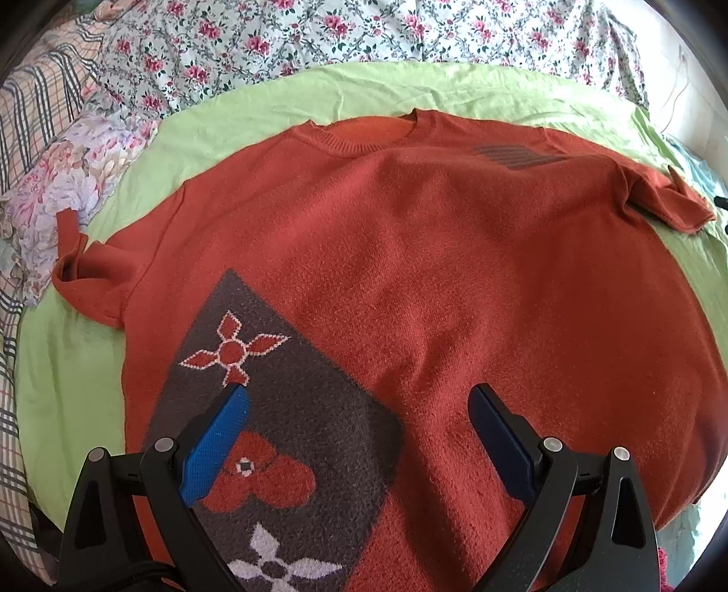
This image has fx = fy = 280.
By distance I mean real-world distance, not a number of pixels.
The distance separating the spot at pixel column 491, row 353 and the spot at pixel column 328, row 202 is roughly 16.7 cm.
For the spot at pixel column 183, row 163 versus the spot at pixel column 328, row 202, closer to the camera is the spot at pixel column 328, row 202.
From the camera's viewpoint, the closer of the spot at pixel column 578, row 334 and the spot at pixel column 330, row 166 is the spot at pixel column 578, row 334.
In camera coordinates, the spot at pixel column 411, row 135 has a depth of 28.8 cm.
